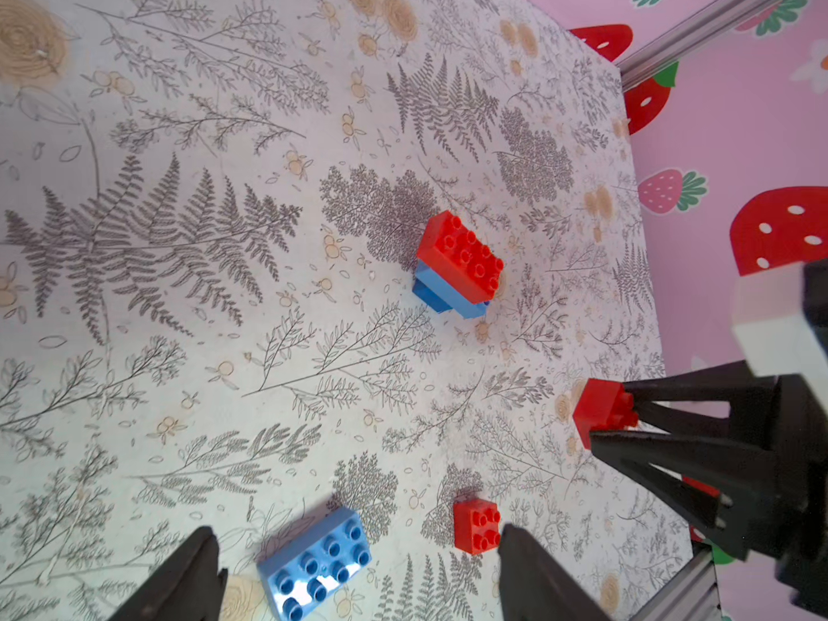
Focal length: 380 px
The Euclidean distance from the gripper fingertips to the long blue lego brick at [324, 556] is 16 centimeters.
